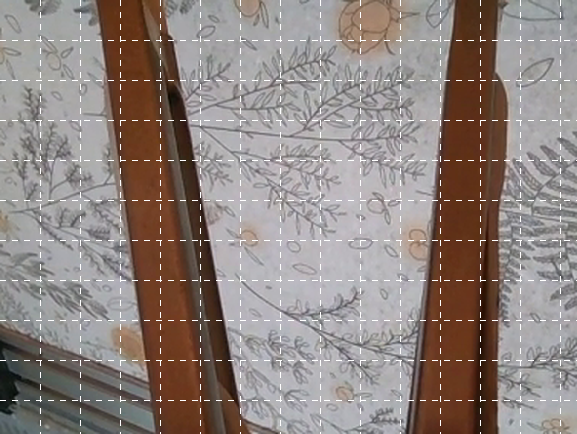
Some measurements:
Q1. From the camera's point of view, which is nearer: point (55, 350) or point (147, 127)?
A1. Point (147, 127)

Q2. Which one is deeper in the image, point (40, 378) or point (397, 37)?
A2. Point (40, 378)

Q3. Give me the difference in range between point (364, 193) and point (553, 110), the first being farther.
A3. 4.5 cm

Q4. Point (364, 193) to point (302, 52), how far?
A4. 5.5 cm

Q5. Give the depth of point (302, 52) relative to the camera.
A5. 21.2 cm

